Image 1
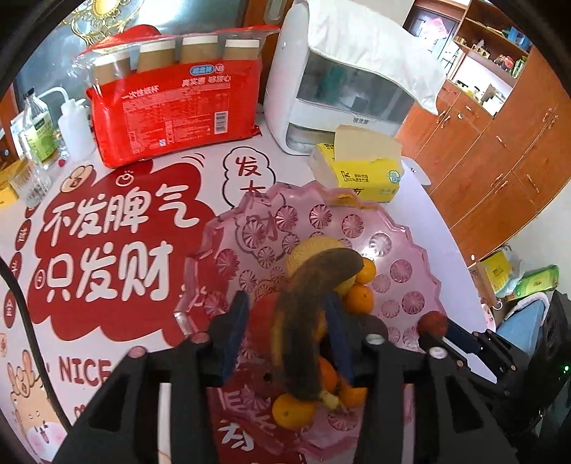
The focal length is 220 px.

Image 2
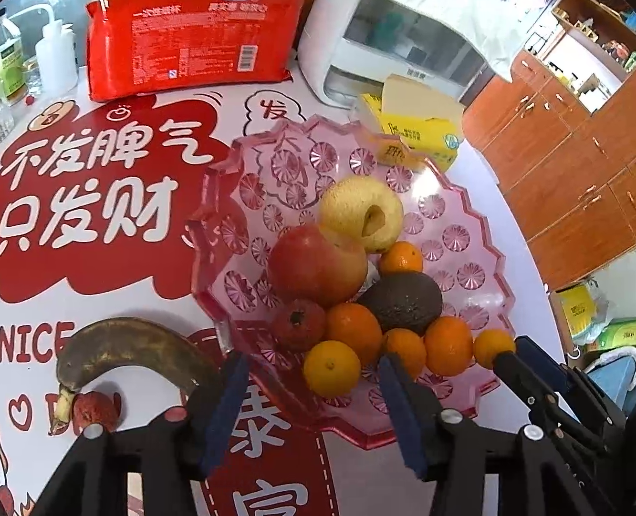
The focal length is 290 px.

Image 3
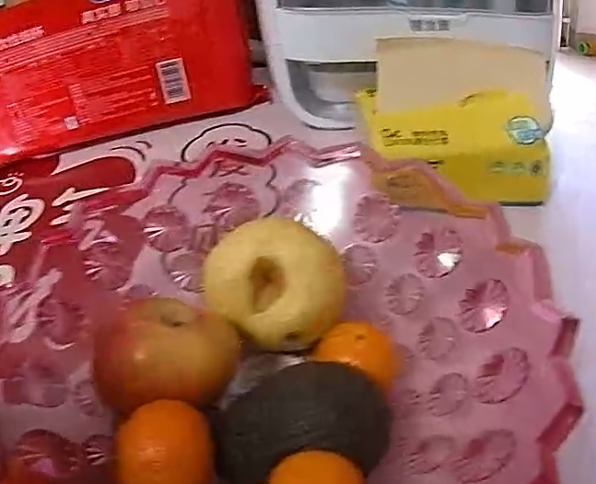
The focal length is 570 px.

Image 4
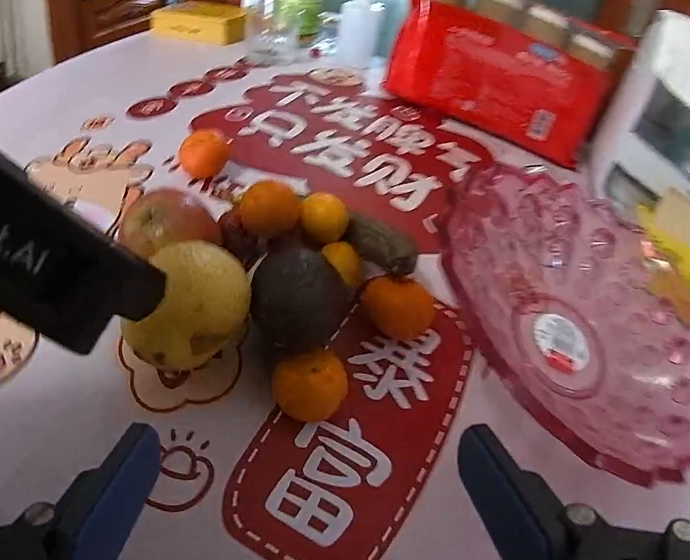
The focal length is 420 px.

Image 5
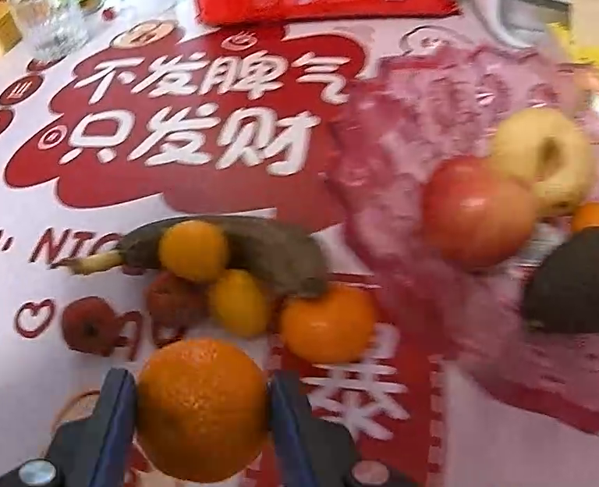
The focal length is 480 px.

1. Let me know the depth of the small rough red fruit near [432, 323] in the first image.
15.5 cm
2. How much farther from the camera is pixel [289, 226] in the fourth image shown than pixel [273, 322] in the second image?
8.6 cm
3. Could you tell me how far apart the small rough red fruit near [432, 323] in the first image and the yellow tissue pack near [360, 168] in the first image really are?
24.1 cm
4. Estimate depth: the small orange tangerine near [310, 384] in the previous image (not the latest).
20.3 cm
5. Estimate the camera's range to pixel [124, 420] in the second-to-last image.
19.7 cm
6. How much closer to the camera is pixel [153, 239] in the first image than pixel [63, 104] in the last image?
17.4 cm
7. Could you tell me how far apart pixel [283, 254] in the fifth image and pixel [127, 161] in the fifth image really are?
19.1 cm
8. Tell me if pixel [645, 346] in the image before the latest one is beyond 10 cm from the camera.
yes
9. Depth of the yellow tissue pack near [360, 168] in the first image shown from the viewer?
30.8 cm
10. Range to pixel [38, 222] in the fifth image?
31.3 cm
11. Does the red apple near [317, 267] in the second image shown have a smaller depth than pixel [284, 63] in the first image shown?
yes
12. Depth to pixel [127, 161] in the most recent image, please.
35.0 cm
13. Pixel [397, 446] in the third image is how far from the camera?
24.5 cm
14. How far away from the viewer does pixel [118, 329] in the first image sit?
17.4 cm
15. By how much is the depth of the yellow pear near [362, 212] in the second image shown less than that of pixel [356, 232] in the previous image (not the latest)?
5.5 cm
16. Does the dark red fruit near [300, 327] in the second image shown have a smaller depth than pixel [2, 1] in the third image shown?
yes
